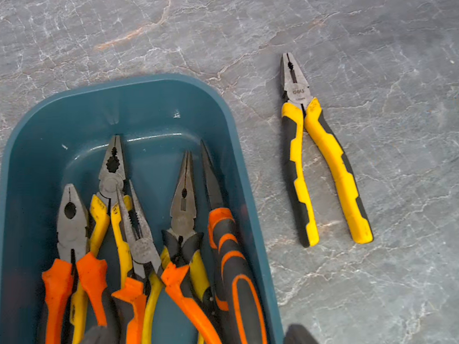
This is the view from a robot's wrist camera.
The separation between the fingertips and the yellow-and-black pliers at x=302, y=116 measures 8.6 inches.
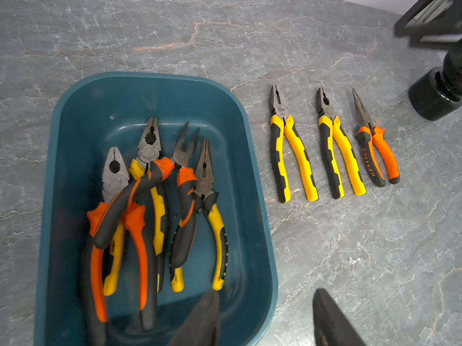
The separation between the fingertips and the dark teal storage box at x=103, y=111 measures 9.3 inches.
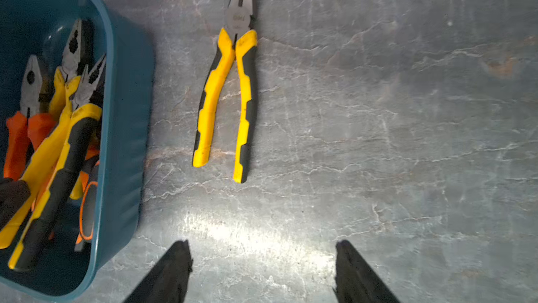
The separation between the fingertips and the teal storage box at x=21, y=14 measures 12.1 inches.
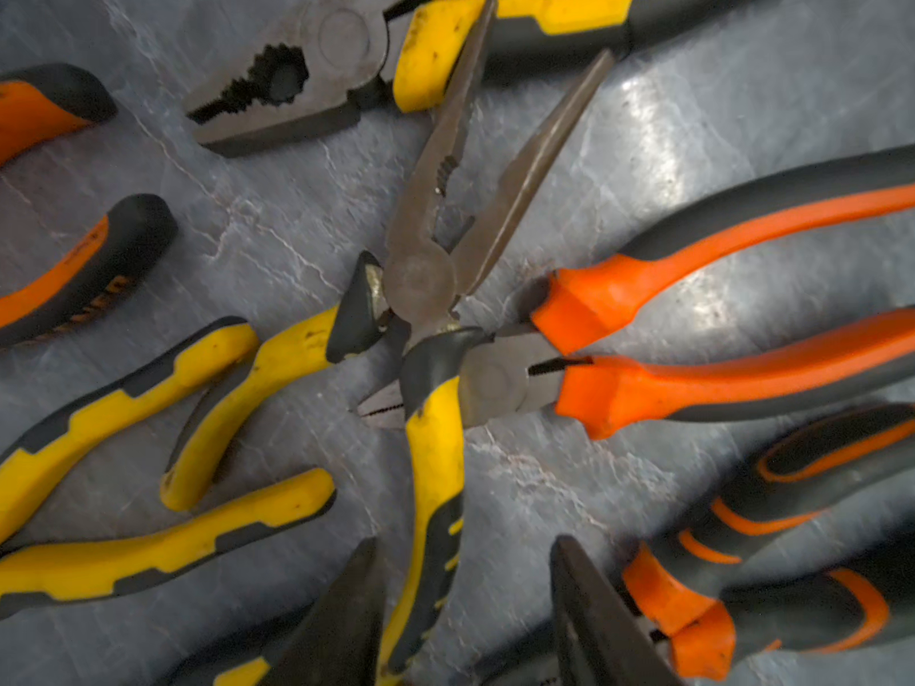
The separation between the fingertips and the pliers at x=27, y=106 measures 6.0 inches.
